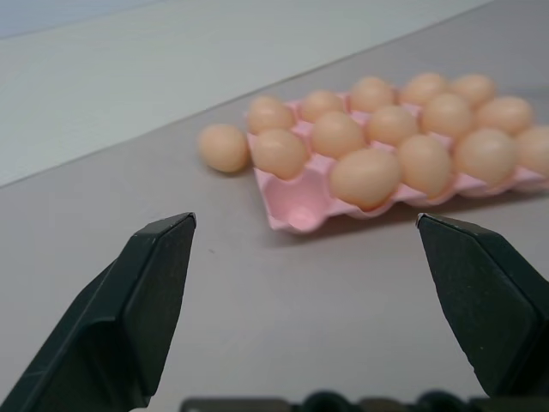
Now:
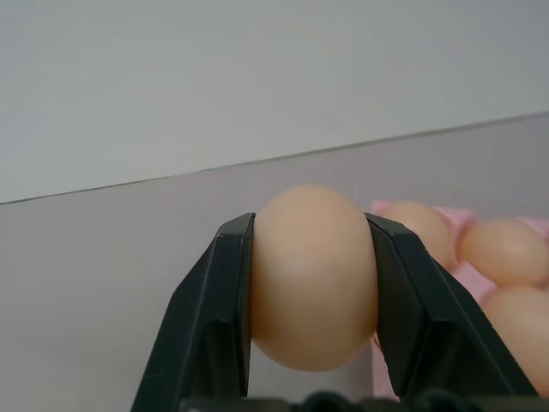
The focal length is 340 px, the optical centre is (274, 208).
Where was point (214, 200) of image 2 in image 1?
[137, 145]
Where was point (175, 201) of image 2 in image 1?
[110, 153]
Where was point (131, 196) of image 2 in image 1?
[77, 160]
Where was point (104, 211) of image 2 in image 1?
[60, 173]
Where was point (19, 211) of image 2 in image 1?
out of view
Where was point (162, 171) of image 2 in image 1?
[94, 141]
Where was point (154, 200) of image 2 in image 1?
[95, 157]
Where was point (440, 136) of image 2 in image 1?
[284, 70]
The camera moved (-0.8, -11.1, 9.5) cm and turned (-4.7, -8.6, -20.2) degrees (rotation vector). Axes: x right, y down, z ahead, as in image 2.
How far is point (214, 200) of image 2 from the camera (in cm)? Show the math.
In image 1: (137, 145)
Lens distortion: small
Without the rotation = (137, 145) rotated by (4.7, 8.6, 20.2) degrees = (224, 85)
Parallax in y = 85 - 200 = -115 px
Pixels from centre = 85 - 208 = -123 px
Depth = (focal length * move down - pixels from centre * move ahead) / parallax = (340 * (-11.1) - (-123) * 9.5) / (-115) = (-3774 - (-1168.5)) / (-115) = -2605.5 / (-115) = 22.7 cm
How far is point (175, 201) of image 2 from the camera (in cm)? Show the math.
In image 1: (110, 153)
Lens distortion: small
Without the rotation = (110, 153) rotated by (4.7, 8.6, 20.2) degrees = (197, 85)
Parallax in y = 85 - 201 = -116 px
Pixels from centre = 85 - 208 = -123 px
Depth = (focal length * move down - pixels from centre * move ahead) / parallax = (340 * (-11.1) - (-123) * 9.5) / (-116) = (-3774 - (-1168.5)) / (-116) = -2605.5 / (-116) = 22.5 cm
